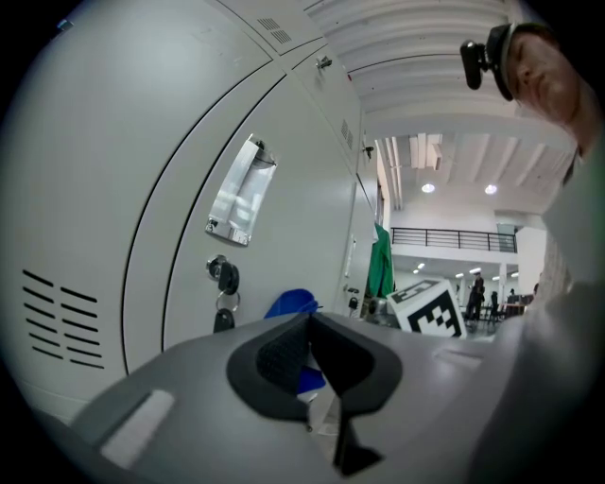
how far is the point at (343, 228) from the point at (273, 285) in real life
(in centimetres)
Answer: 20.9 cm
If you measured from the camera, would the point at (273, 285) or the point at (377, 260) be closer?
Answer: The point at (273, 285)
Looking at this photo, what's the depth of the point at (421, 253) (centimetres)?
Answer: 455.1 cm
